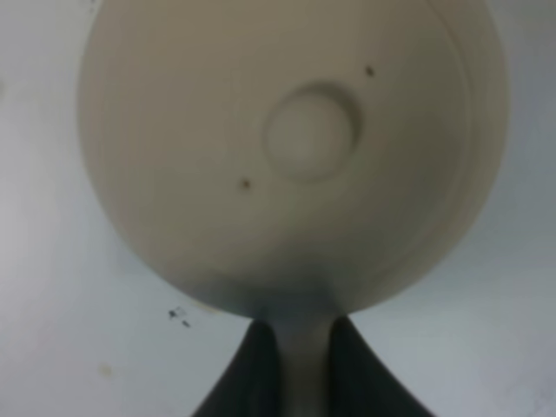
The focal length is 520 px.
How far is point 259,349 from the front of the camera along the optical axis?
99mm

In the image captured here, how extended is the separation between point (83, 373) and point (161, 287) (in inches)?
1.49

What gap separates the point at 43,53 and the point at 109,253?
5.8cm

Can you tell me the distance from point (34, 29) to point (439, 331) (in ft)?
0.496

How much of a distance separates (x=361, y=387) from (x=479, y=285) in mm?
101

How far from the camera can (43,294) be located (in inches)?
6.22

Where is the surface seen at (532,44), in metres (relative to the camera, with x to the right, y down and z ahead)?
(0.074, -0.049, 0.154)

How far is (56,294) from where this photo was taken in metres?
0.158

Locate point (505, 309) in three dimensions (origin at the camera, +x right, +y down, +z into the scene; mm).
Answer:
(76, 32, 175)

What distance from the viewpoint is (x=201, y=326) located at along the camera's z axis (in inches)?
6.44

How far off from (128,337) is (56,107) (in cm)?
7.2

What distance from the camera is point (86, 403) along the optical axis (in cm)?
16.7

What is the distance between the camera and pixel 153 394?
0.168 metres

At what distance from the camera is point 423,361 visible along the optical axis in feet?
0.581

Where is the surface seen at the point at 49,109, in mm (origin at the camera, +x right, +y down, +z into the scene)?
(-62, -28, 145)

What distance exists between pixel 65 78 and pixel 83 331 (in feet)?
0.247

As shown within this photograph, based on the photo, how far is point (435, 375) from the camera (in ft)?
0.589

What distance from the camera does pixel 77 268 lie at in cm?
15.7
